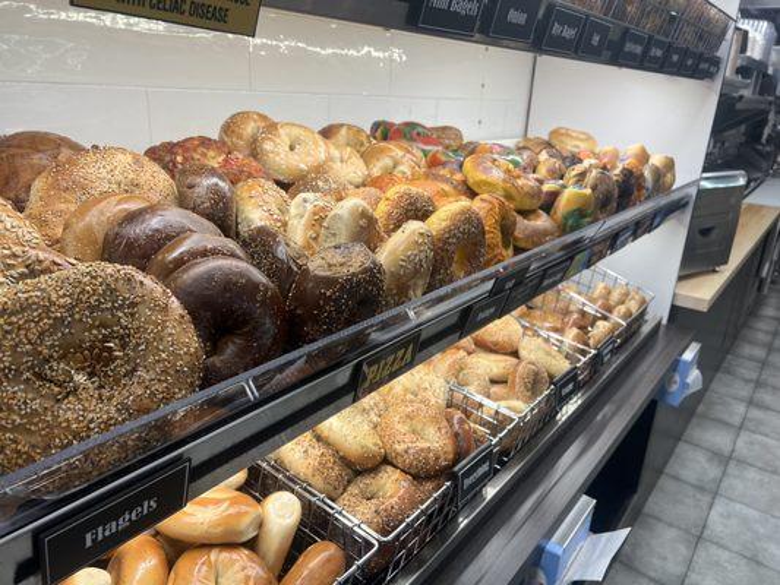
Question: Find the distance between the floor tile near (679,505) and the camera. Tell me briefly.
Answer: 3.87 m, roughly.

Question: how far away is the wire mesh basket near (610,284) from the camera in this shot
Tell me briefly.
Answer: I'd say 3.66 m.

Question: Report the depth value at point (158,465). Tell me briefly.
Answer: Point (158,465) sits about 1.19 m away.

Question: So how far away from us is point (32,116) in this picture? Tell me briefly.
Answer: Depth: 2.21 m.

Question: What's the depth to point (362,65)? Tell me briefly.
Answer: Close to 3.06 m.

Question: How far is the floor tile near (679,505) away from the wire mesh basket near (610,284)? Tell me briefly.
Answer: Just about 1.05 m.

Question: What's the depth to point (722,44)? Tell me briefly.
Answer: I'd say 3.37 m.

